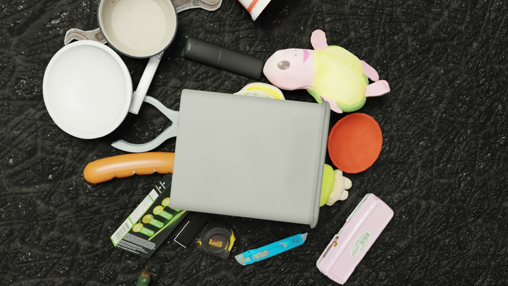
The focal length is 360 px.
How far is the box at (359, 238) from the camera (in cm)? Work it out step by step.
Opposite edges: (382, 200), (327, 276)
True size across the line of sight ≈ 20.3 cm
Size in the image = √((382 - 327)² + (276 - 200)²) = 94 px
Depth = focal length · true size / size in the image = 360 · 20.3 / 94 = 77.7 cm
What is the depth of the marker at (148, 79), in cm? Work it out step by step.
Opposite edges: (157, 54), (132, 113)
True size across the line of sight ≈ 10.5 cm
Size in the image = √((157 - 132)² + (113 - 54)²) = 64 px
Depth = focal length · true size / size in the image = 360 · 10.5 / 64 = 59.1 cm
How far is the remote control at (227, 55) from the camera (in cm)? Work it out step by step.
Opposite edges: (183, 45), (262, 70)
True size across the line of sight ≈ 14.8 cm
Size in the image = √((262 - 183)² + (70 - 45)²) = 83 px
Depth = focal length · true size / size in the image = 360 · 14.8 / 83 = 64.2 cm
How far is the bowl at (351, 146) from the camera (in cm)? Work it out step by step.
Opposite edges: (354, 112), (354, 173)
True size across the line of sight ≈ 12.3 cm
Size in the image = 173 - 112 = 61 px
Depth = focal length · true size / size in the image = 360 · 12.3 / 61 = 72.6 cm
